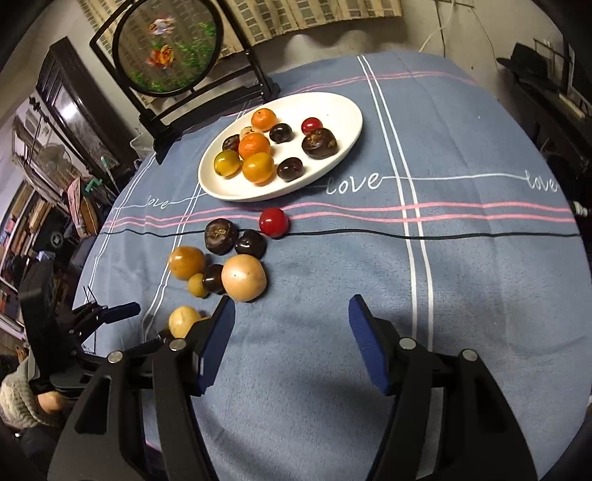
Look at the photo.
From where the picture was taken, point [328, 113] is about 33cm away.
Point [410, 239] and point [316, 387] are 15cm apart.
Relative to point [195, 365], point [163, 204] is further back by 32cm.
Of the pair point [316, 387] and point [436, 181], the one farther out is point [436, 181].
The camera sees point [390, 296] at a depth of 17cm.
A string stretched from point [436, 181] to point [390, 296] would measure 13cm.
